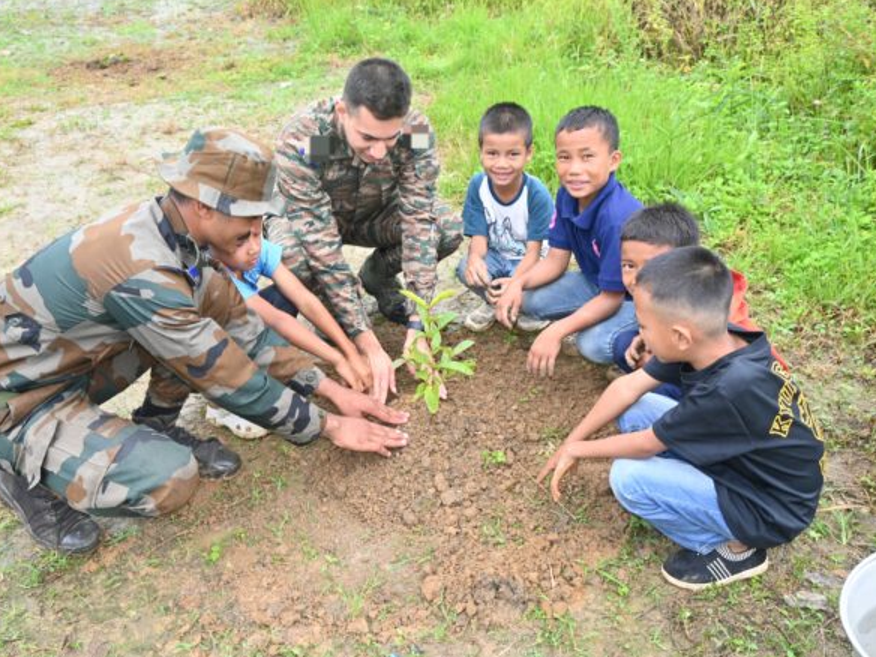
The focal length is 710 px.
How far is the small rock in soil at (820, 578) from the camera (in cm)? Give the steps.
Edge pixels: (802, 575), (841, 584)
Actual size ~ 12.3 cm
Size in the image = sqrt((841 - 802)**2 + (584 - 575)**2) = 40 px
Distance = focal length * actual size / size in the image = 710 * 12.3 / 40 = 218.3 cm
